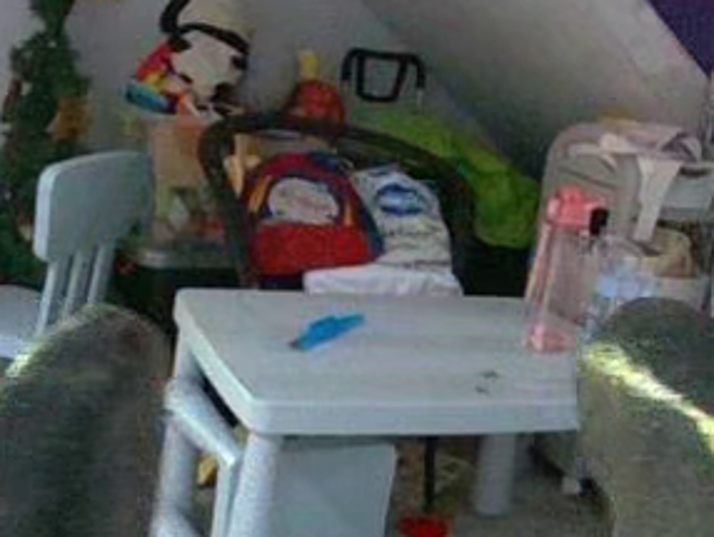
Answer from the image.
Estimate the distance from the camera to pixel (575, 263). [centimeters]
About 162.9 cm
Looking at this photo, is pixel (133, 333) or pixel (230, 518) farther from where the picture was taken?
Pixel (230, 518)
Now find how far pixel (133, 333) is from pixel (575, 263). [centimeters]
About 157.7 cm
Work out how far pixel (692, 475) is from the camera's viewpoint. [centimeters]
About 7.7 cm
Could you work out the distance between pixel (230, 518) and pixel (692, 475) (centimeters)?
About 141.3 cm
